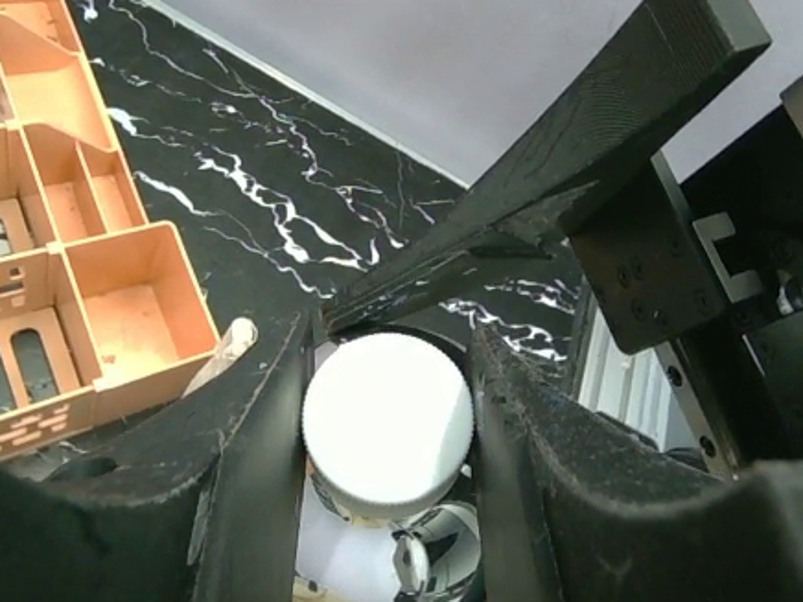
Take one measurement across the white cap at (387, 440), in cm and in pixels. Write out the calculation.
Real size ≈ 3.1 cm
Opposite edges: (387, 334), (387, 518)
Size in pixels = 518 - 334 = 184 px
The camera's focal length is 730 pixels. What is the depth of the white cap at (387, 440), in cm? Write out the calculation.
Depth = focal length · real size / size in pixels = 730 · 3.1 / 184 = 12.3 cm
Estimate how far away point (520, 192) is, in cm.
16.1
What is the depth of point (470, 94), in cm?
60.7
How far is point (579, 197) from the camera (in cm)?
17.3
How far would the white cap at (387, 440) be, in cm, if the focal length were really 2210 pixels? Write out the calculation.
Depth = focal length · real size / size in pixels = 2210 · 3.1 / 184 = 37.2 cm
